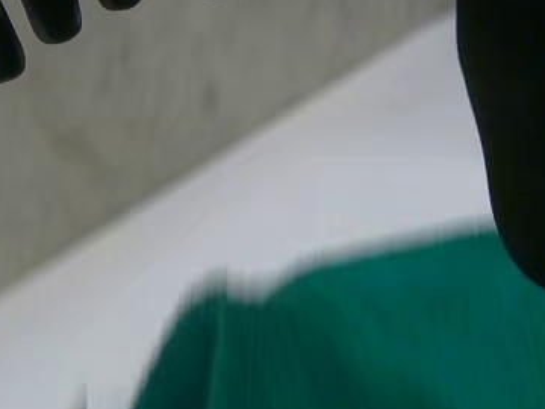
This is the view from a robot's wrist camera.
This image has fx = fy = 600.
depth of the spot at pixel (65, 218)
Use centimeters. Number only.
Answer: 65.9
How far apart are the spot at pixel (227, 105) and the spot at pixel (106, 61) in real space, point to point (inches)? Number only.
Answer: 6.6
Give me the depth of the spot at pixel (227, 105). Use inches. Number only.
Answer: 30.0
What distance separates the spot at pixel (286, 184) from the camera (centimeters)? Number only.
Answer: 55.0
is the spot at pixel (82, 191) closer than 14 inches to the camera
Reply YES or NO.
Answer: NO
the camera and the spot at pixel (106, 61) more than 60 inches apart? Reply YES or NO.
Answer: NO
